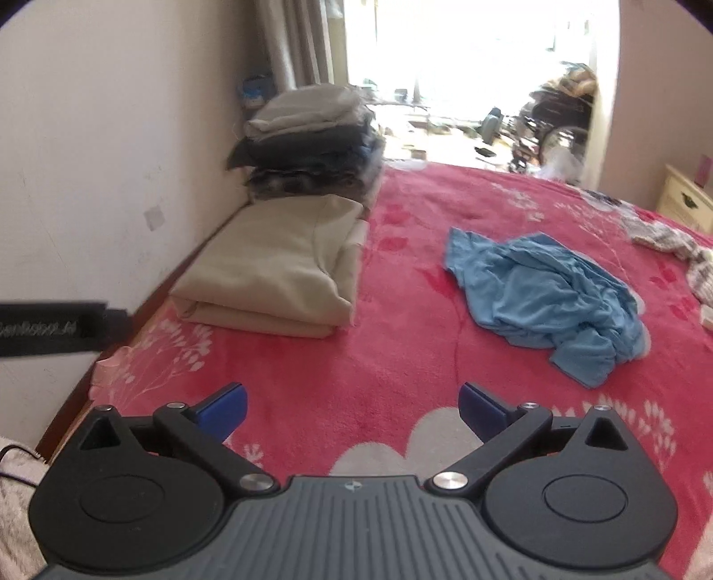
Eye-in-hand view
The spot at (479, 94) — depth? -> about 2388 mm
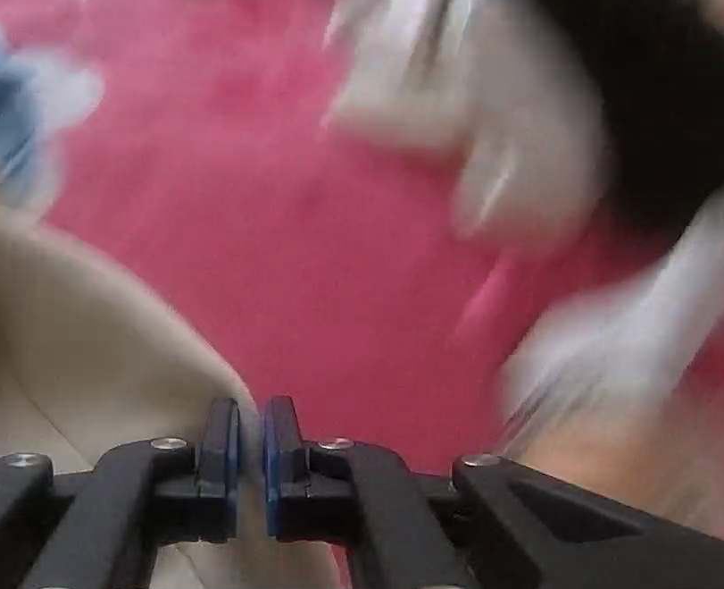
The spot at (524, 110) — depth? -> about 411 mm
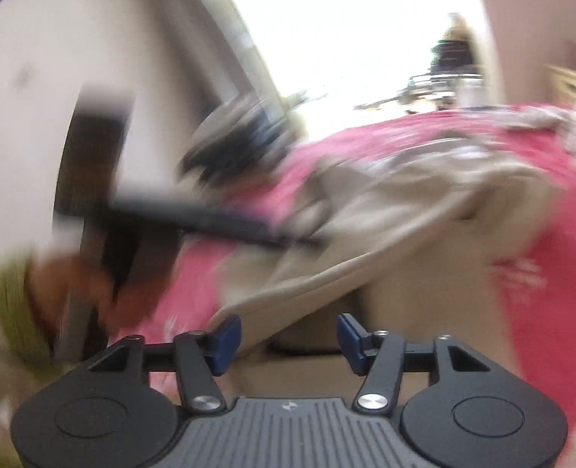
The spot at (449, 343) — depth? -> about 78 mm
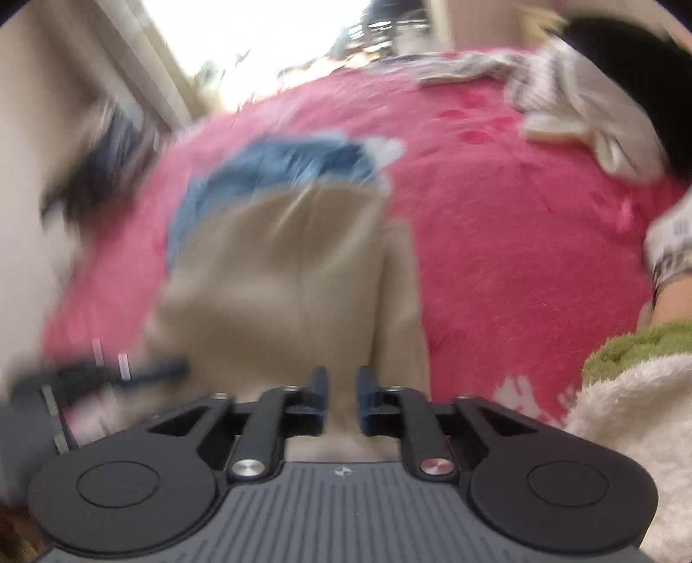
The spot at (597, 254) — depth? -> about 218 mm
